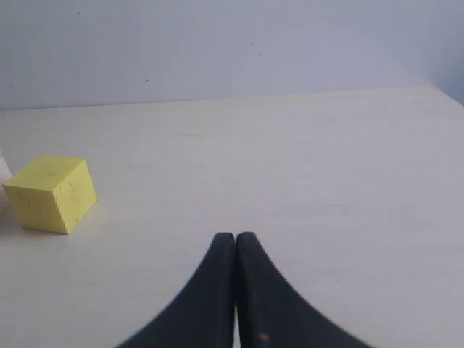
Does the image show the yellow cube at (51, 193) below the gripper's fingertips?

No

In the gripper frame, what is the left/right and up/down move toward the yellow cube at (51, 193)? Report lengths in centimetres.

Left: 18 centimetres, down: 8 centimetres

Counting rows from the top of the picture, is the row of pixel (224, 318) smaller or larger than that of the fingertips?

Larger

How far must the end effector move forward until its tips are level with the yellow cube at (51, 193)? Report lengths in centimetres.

Approx. 23 centimetres

